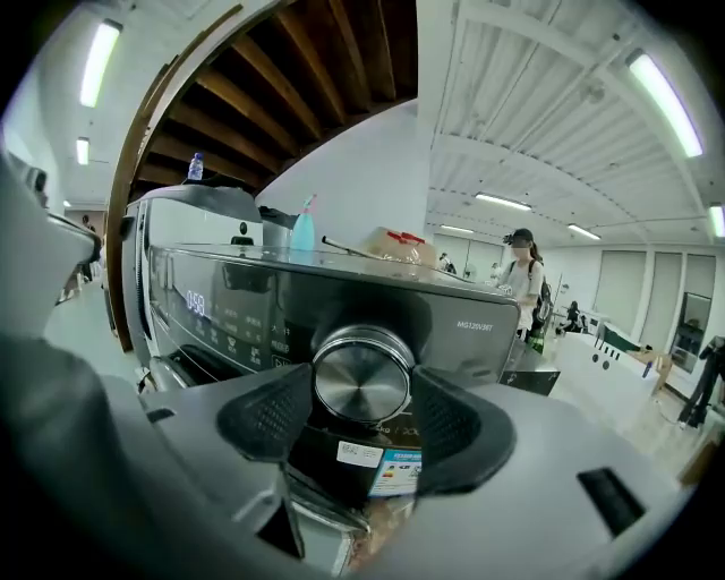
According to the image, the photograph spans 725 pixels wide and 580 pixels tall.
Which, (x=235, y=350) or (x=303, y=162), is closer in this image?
(x=235, y=350)

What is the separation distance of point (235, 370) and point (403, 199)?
5.879 feet

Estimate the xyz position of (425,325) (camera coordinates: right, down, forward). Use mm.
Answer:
(39, 25, 101)

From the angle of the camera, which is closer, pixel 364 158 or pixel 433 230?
pixel 364 158

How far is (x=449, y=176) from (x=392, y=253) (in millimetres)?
3163

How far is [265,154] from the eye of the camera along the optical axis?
127.2 cm

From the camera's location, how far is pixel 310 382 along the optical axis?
9.0 cm

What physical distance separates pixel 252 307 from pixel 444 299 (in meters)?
0.135

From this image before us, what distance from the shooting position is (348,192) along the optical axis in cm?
152.2

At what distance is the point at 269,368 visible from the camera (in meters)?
0.117

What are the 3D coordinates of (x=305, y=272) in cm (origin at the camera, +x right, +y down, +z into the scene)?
(-3.7, -0.9, 10.8)

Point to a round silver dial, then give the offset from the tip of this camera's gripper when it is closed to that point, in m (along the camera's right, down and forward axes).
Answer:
(363,377), offset (0.007, 0.002, -0.012)

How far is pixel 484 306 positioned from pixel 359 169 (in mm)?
1775

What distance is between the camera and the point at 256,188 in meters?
1.542

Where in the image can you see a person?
(523, 273)

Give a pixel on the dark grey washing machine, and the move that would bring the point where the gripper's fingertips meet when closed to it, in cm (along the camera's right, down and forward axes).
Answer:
(228, 298), offset (-10.4, -4.2, 1.4)

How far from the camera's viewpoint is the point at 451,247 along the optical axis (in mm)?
6186

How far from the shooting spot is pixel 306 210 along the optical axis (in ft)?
1.782

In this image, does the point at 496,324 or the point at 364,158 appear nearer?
the point at 496,324

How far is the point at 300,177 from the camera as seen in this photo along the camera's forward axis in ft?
4.940
